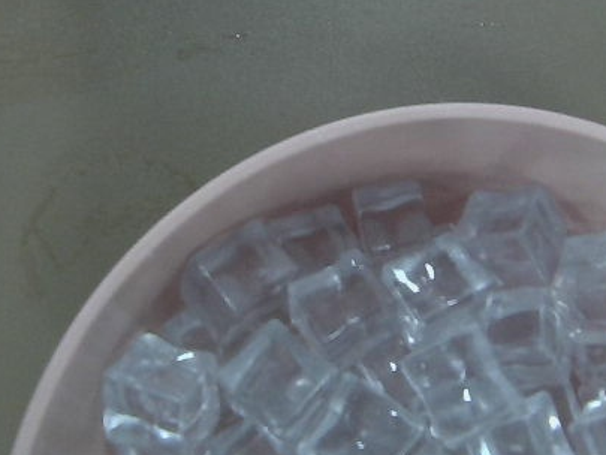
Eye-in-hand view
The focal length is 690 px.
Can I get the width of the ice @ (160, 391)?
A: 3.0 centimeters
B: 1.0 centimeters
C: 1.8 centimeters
A
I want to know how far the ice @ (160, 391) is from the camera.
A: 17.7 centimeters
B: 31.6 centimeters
A
